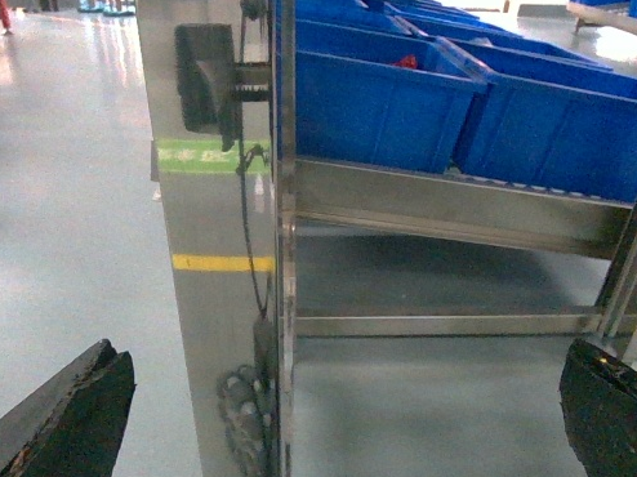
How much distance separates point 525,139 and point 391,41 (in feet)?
1.243

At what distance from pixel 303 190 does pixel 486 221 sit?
0.315 metres

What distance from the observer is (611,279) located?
92.4 centimetres

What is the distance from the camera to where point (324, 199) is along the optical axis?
84.6 cm

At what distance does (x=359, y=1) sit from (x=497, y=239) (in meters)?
1.202

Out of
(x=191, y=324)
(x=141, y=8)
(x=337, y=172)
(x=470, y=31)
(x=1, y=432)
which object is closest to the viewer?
(x=1, y=432)

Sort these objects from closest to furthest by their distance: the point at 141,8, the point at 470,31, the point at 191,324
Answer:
the point at 141,8 → the point at 191,324 → the point at 470,31

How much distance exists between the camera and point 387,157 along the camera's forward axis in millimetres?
876

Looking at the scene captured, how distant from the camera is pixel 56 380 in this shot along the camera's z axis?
0.268 feet

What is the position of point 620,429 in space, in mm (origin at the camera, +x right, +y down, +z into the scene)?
(49, 31, 85)

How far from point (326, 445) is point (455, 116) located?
550mm

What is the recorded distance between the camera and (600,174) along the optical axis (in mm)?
926

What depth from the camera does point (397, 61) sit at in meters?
1.107

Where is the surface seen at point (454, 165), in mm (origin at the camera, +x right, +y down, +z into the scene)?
(238, -129, 934)

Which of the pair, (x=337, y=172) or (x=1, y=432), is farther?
(x=337, y=172)

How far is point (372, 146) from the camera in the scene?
86.2cm

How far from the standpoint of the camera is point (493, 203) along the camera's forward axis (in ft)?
2.848

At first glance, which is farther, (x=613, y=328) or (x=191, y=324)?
(x=613, y=328)

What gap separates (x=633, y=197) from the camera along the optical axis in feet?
3.123

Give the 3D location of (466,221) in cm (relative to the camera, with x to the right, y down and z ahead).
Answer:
(24.5, -2.9, 88.4)

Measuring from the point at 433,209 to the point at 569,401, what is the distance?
0.784m

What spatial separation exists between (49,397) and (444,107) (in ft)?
2.713
